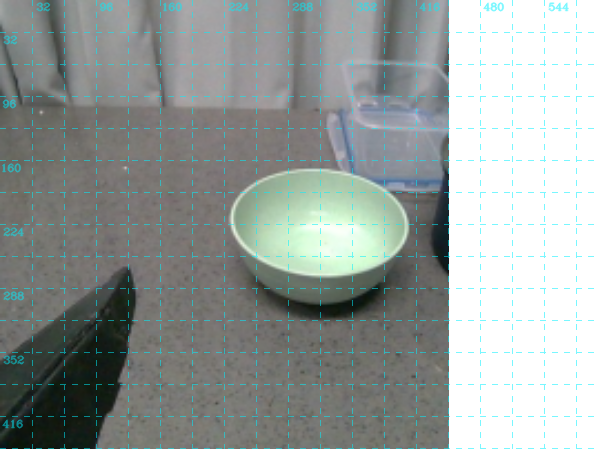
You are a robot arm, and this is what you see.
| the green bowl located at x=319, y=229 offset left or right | 3.0 cm right |
